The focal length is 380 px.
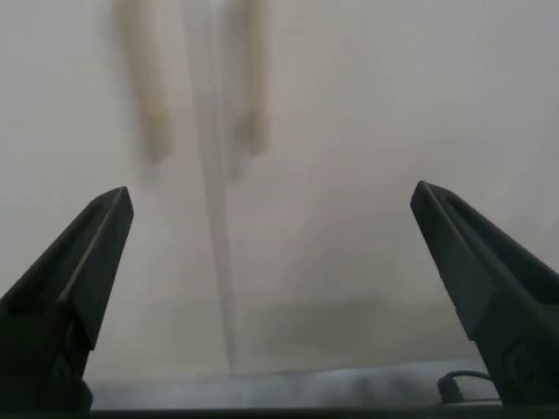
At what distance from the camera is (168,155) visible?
0.323m

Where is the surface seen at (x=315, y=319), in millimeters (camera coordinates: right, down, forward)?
(48, 155, 536)

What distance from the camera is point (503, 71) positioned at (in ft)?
1.051

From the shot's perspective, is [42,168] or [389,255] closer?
[42,168]

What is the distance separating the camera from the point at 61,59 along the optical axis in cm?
25.6

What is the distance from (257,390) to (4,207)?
0.569m

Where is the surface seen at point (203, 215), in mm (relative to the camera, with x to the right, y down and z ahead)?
(-77, 7, 375)

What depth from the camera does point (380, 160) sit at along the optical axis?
0.362m

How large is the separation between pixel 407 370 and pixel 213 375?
15.50 inches

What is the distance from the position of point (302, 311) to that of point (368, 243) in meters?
0.143

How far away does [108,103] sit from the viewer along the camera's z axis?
28.2cm

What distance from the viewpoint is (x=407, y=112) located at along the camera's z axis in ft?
1.088

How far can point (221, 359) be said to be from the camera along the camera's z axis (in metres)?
0.578

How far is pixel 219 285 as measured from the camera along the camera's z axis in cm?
45.4

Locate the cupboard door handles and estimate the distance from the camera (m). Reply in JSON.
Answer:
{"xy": [154, 80], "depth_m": 0.278}

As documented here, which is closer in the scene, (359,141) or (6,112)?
(6,112)

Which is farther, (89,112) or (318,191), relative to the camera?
(318,191)

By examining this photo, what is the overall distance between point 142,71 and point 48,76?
6.8 centimetres
